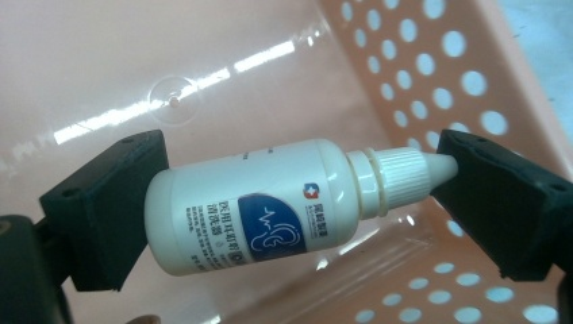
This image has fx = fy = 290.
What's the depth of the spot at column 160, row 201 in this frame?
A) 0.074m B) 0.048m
A)
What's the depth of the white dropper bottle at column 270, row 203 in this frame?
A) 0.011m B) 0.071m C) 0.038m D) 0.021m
B)
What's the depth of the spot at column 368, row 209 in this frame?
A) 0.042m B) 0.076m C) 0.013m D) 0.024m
B)
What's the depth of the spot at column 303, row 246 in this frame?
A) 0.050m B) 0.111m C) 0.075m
C)
